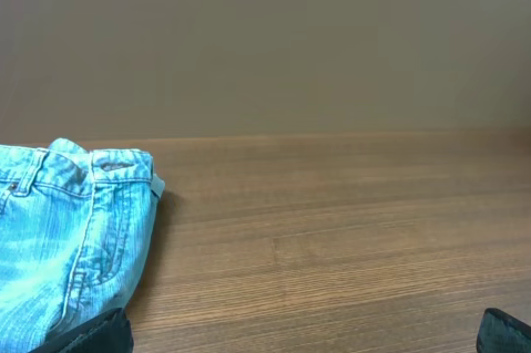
Is the denim shorts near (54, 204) inside 0.21 m of the manipulator's finger tips? Yes or no?
no
